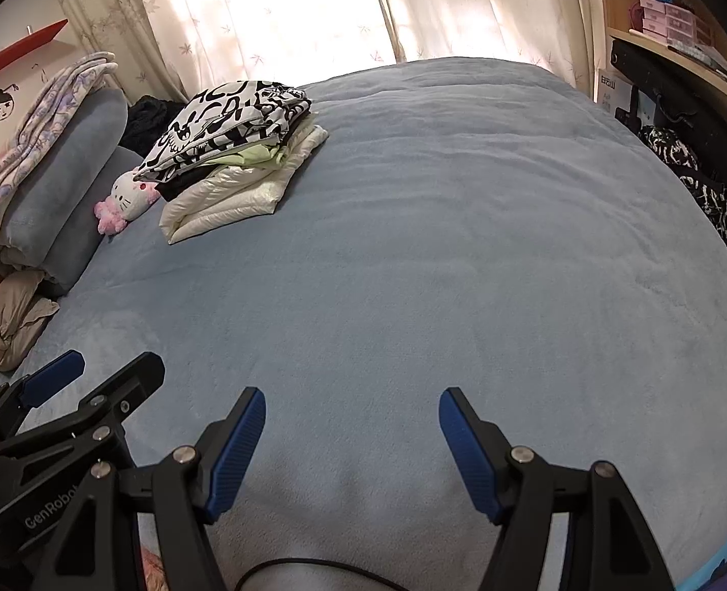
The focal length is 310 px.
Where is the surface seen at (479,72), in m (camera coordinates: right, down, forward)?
(0.382, -0.718, 0.761)

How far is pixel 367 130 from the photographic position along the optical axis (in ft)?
2.032

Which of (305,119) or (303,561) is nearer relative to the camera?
(303,561)

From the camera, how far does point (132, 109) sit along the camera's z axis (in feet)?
3.010

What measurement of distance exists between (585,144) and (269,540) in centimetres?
77.4

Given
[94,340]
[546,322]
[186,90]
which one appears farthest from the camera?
[186,90]

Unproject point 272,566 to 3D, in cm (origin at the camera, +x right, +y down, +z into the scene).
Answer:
(-7.2, 22.3, 17.4)

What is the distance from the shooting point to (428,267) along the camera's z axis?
0.353 m

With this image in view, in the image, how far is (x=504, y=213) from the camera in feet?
1.245

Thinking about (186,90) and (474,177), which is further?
(186,90)

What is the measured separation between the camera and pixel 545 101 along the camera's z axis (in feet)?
1.895

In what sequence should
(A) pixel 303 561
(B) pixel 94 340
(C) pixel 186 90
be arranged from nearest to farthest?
(A) pixel 303 561
(B) pixel 94 340
(C) pixel 186 90

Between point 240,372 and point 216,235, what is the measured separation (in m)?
0.287

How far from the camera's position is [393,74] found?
2.931 feet

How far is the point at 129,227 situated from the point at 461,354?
0.872m

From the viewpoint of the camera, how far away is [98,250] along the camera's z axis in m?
0.666

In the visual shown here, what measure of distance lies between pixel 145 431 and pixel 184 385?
8.8 centimetres

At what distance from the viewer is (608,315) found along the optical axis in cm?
25.0

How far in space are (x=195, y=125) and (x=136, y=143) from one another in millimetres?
882

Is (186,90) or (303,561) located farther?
(186,90)

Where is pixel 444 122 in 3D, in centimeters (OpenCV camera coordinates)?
(17.6, -37.0, 57.5)

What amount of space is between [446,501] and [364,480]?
6.9 centimetres

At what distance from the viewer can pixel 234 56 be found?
95.8 cm
